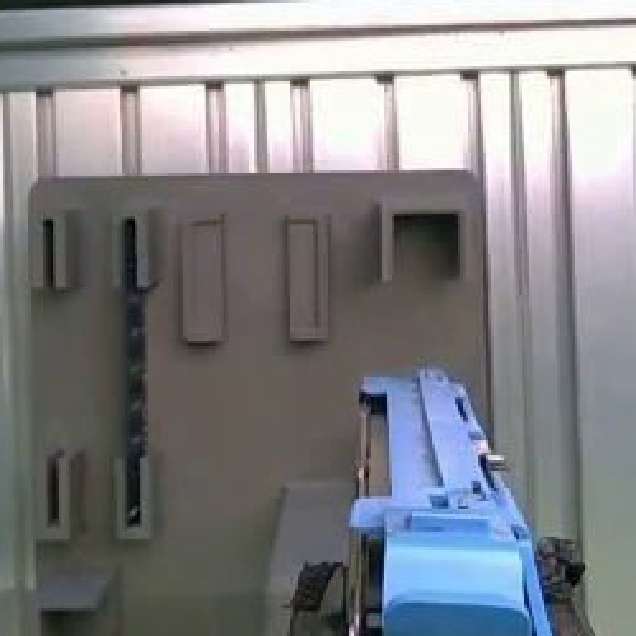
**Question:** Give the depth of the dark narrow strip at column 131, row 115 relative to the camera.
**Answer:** The distance between the lens and the dark narrow strip at column 131, row 115 is 46.9 cm.

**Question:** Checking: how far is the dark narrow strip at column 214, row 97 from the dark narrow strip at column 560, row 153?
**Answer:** Going straight from the dark narrow strip at column 214, row 97 to the dark narrow strip at column 560, row 153 covers 16.3 cm.

